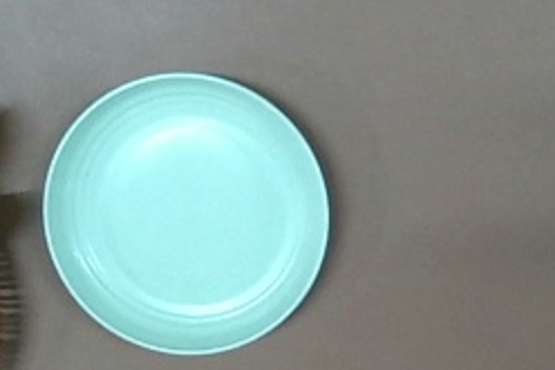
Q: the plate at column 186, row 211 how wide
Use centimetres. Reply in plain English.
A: The physical width of the plate at column 186, row 211 comes out to 19.9cm.
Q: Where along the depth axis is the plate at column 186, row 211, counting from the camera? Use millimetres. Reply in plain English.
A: The plate at column 186, row 211 sits 620mm from the camera.
